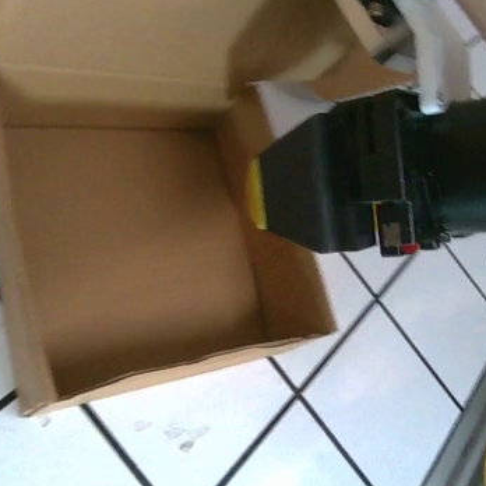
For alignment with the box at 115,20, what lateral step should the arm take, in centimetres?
left by 4.9

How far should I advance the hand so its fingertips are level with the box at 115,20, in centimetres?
19.1

